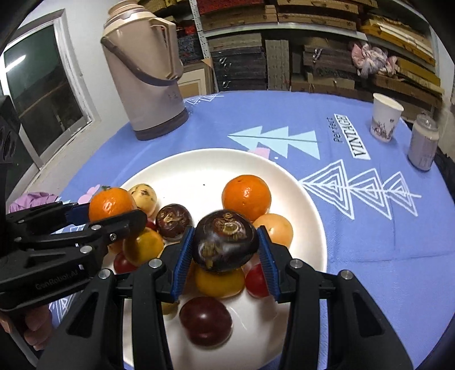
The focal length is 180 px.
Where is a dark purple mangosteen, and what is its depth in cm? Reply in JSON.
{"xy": [224, 242], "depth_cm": 10.1}
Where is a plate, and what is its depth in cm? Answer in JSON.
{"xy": [204, 162], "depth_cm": 23.1}
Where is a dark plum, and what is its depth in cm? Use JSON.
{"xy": [205, 320], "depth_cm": 8.7}
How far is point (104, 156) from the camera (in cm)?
38.7
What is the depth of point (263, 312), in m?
0.112
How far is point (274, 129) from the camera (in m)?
0.309
